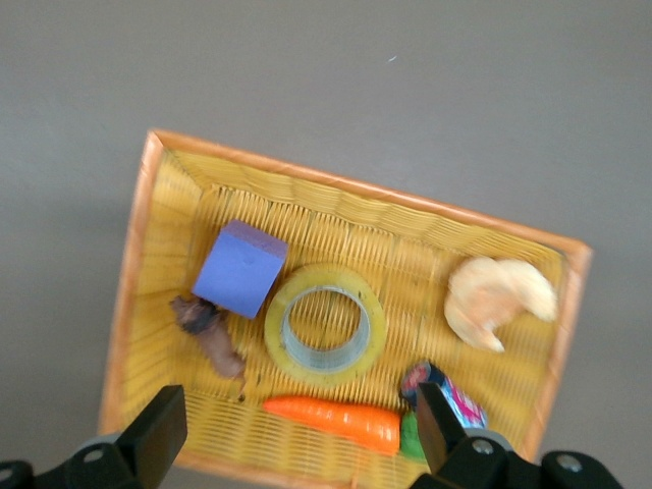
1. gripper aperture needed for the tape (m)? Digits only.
0.11
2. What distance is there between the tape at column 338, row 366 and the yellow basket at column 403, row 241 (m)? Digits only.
0.14
